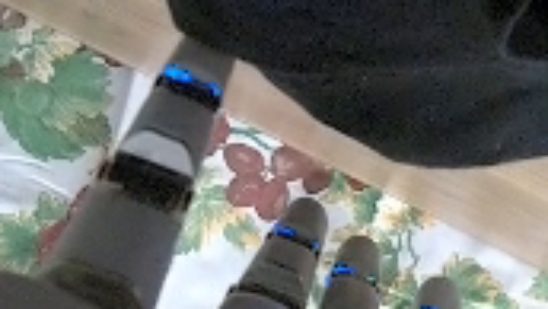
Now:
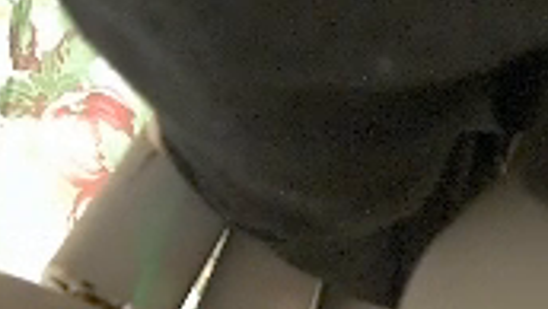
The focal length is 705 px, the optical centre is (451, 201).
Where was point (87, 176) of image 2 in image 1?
out of view
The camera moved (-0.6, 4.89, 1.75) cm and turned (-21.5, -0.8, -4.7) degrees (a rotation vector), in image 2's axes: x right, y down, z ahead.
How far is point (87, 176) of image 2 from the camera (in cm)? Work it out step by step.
Same point in image 1: out of view, so can't triangulate
Depth by eye ≈ 49.3 cm
